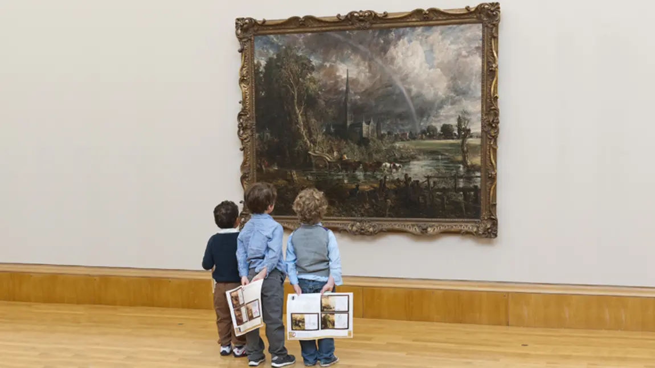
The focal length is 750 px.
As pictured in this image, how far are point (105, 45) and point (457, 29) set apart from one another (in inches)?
199

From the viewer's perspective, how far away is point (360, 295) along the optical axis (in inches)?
388

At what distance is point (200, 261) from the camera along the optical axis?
1062 cm

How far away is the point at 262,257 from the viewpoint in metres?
7.59

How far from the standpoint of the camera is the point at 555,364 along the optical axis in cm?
752

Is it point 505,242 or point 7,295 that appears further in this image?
point 7,295

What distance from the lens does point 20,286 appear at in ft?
36.7

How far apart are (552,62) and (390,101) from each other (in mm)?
2054

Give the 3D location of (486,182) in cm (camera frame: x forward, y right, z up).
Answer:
(938, 200, 3)

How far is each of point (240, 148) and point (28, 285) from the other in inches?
154

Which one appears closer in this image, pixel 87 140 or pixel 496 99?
pixel 496 99

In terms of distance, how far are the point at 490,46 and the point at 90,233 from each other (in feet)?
20.7

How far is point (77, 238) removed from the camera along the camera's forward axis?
11.1 metres

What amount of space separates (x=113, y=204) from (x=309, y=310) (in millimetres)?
4748

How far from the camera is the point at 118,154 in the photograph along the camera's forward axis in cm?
1084

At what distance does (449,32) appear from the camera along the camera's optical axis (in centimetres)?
945

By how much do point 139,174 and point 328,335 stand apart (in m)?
4.69

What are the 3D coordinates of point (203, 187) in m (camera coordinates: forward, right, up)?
(10.53, -1.76, -0.05)

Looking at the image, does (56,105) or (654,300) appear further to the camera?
(56,105)

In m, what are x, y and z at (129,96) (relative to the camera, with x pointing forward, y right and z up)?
(10.74, -2.85, 1.26)

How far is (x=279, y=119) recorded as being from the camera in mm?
10141
